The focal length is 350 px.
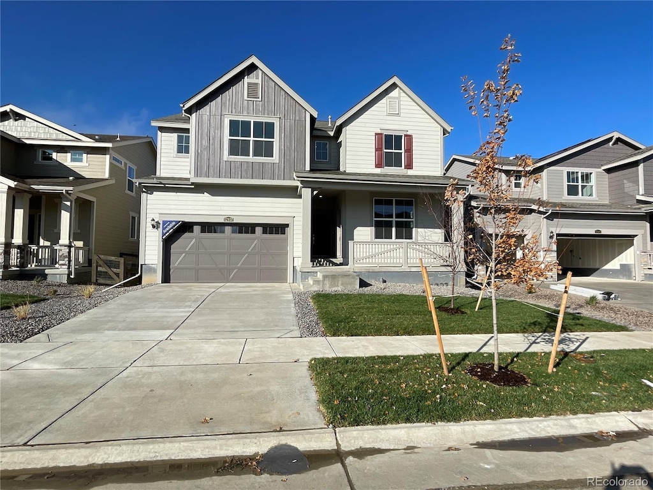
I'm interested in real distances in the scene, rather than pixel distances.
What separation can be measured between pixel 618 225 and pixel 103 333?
22.5 metres

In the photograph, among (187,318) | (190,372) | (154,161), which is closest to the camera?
(190,372)

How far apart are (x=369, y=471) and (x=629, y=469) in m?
2.27

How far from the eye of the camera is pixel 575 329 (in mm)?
7906

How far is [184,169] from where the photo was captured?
1505cm

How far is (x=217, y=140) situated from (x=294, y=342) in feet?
34.5

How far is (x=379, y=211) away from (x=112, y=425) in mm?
12558

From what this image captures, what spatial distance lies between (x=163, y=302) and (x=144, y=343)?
3.87 meters

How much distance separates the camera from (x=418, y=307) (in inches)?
366

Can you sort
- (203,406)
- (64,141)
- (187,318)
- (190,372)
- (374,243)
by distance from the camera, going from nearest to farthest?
(203,406) < (190,372) < (187,318) < (374,243) < (64,141)

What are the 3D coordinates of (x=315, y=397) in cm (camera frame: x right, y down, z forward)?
(-13, 182, 421)

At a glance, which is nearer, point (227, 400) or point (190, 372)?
point (227, 400)

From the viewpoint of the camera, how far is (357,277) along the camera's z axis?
12.2m

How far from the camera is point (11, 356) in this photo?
561cm

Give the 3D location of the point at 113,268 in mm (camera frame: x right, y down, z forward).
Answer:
(-10167, 1113, 16875)

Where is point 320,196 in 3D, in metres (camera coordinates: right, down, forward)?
(-0.27, -2.20, 15.91)

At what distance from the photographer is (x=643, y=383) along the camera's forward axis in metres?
4.79

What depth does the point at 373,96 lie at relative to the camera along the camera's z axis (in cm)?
1492

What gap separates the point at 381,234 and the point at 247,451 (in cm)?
1221

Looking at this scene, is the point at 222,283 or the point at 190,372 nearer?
the point at 190,372

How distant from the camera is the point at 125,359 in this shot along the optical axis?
553 centimetres

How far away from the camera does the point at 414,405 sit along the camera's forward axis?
3943mm

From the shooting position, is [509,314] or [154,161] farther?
[154,161]
